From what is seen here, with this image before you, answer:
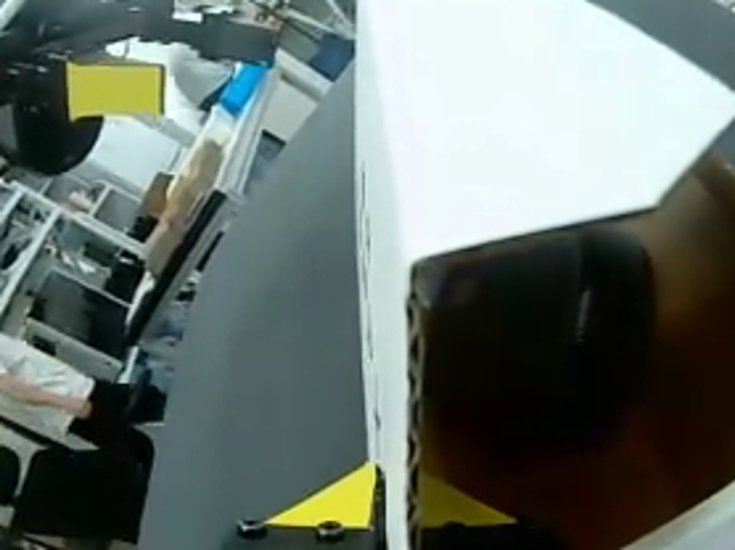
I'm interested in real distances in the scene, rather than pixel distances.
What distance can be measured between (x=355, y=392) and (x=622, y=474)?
0.602ft

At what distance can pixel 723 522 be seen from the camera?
110mm

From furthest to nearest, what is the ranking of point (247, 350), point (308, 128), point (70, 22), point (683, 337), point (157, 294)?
point (157, 294) > point (308, 128) > point (247, 350) > point (70, 22) > point (683, 337)

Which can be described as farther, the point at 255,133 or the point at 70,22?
the point at 255,133

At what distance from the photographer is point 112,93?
20.3 cm

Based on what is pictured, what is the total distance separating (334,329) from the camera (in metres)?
0.376

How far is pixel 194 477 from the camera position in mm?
487

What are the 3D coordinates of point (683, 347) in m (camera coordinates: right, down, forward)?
(0.097, 0.023, 0.152)

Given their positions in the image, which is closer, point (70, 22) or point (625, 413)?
point (625, 413)

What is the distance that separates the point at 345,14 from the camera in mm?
3871

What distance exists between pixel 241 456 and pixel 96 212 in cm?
345.1

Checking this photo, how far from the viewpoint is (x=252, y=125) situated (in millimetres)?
1730

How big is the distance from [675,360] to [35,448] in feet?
11.071

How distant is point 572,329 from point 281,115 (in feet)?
12.023

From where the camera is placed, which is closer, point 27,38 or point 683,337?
point 683,337

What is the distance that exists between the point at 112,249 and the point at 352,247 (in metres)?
3.413

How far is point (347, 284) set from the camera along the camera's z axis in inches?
15.39

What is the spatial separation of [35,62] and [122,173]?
378.4 cm

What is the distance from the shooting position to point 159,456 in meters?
0.631

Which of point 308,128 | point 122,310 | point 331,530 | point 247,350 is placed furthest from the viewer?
point 122,310

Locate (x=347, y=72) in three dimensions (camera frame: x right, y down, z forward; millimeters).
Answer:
(-28, -269, 708)

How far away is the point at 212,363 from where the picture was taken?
1.975 ft

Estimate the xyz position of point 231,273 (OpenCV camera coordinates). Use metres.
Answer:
(-0.179, -0.002, 0.717)
